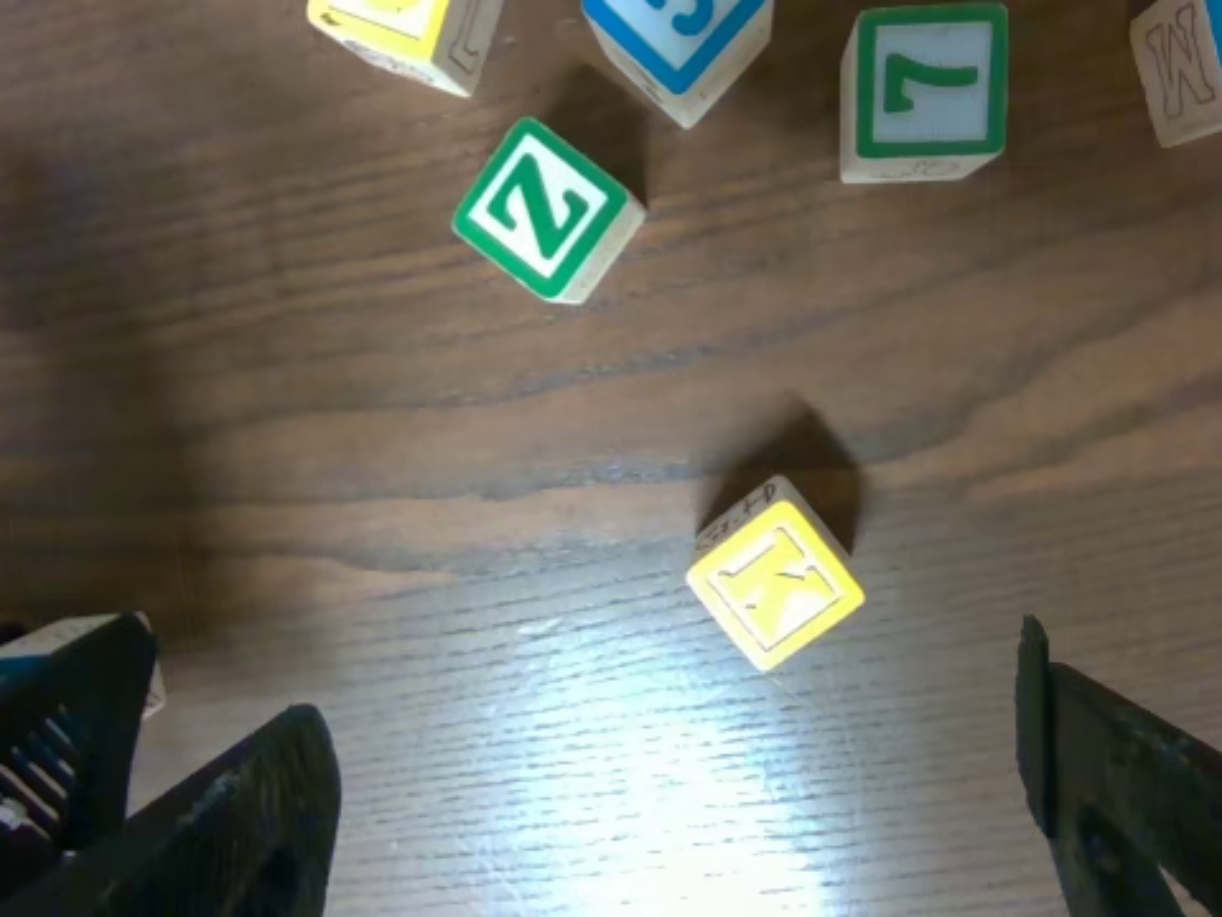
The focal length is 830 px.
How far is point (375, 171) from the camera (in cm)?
21.2
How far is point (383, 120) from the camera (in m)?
0.21
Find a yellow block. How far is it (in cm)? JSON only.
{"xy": [398, 36], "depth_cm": 17.6}
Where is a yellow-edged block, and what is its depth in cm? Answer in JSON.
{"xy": [772, 582], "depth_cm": 18.6}
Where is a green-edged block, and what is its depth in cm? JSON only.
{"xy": [551, 217], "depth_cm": 17.9}
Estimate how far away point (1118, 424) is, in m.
0.20
